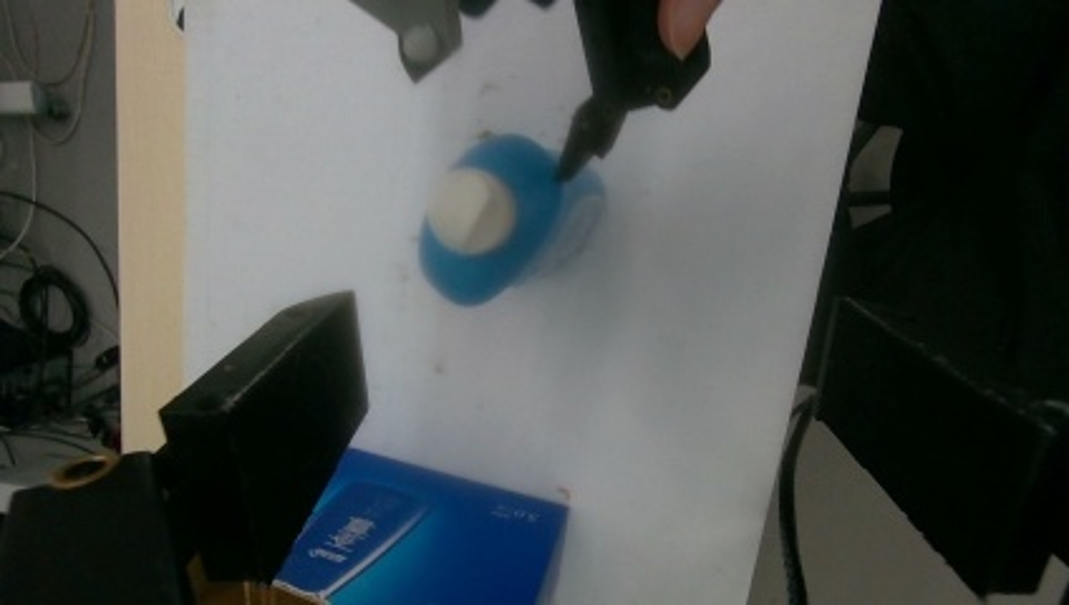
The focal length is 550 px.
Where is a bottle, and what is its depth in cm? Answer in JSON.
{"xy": [510, 220], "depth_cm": 21.3}
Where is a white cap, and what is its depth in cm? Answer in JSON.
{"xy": [472, 207], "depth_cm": 20.3}
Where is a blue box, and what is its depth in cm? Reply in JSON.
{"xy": [422, 535], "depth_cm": 36.1}
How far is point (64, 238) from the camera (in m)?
1.357
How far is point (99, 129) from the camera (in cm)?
128.8
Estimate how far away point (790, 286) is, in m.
0.364
